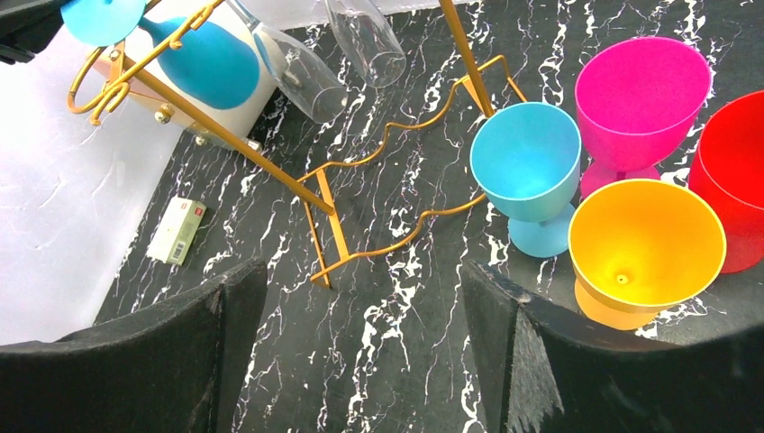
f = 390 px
the yellow bowl seen at <645, 234> lateral position vs fingertips (cm; positive means right): +21.1
remaining stroke from the gripper tips to the yellow bowl seen at <645, 234> (cm): 9.8
